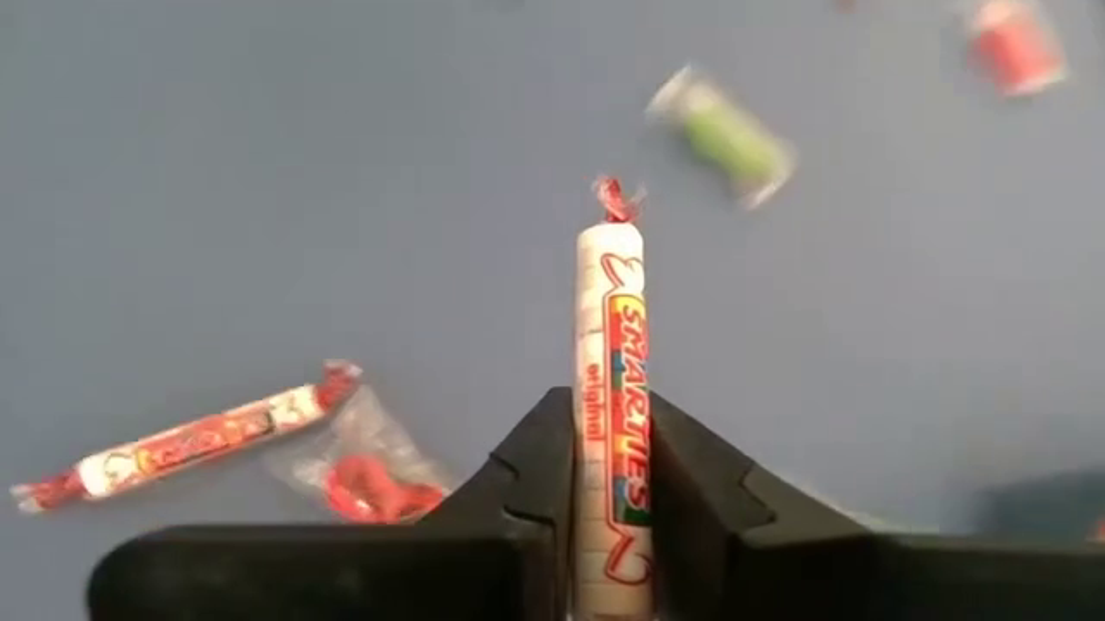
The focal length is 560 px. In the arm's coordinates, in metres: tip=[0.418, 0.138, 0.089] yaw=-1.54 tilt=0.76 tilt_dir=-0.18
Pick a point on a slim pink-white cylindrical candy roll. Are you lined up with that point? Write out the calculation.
Slim pink-white cylindrical candy roll: pixel (612, 589)
Spot straight below the gripper: (611, 408)
Offset right in the picture ~ -0.008 m
Offset up in the picture ~ -0.030 m
Picture right, in the arm's axes = (cos(yaw), sin(yaw)) = (cos(-1.54), sin(-1.54)) = (0.031, -1.000)
Picture up, in the arm's axes = (-sin(yaw), cos(yaw)) = (1.000, 0.031)
Move = offset right * picture right + offset up * picture up = -0.008 * (0.031, -1.000) + (-0.030) * (1.000, 0.031) = (-0.030, 0.007) m
New position = tip + move = (0.418, 0.138) + (-0.030, 0.007) = (0.388, 0.145) m
Distance to move = sqrt((-0.030)**2 + 0.007**2) = 0.031 m
Lined up (within 0.02 m)? 0.031 >= 0.02, so no
